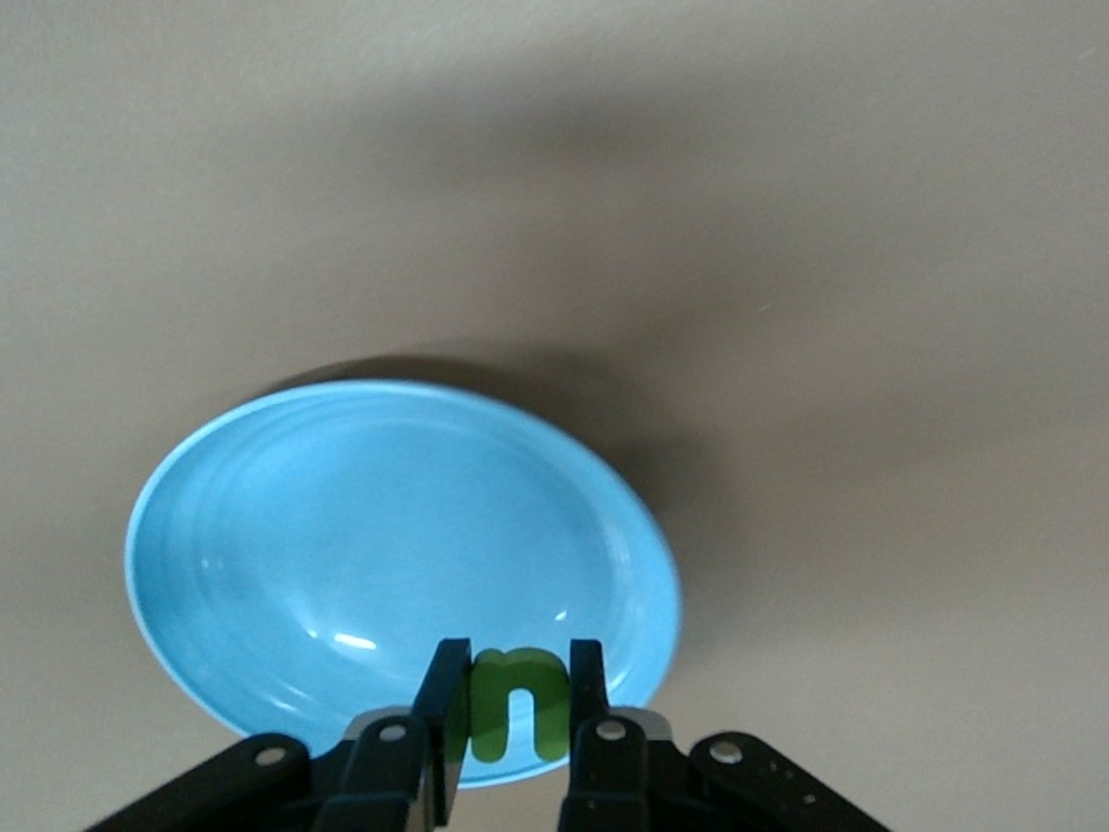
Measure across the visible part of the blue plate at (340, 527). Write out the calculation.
True size ≈ 18.6 cm
Edges: (130, 596), (650, 519)
Size in pixels = √((650 − 130)² + (596 − 519)²) = 526 px
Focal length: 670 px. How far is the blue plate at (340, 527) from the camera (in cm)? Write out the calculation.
Depth = focal length × true size ÷ size in pixels = 670 × 18.6 ÷ 526 = 23.7 cm
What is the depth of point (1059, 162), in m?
0.193
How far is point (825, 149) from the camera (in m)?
0.192
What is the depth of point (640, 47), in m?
0.180
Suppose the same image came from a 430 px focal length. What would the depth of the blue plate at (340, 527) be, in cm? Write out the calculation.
Depth = focal length × true size ÷ size in pixels = 430 × 18.6 ÷ 526 = 15.2 cm
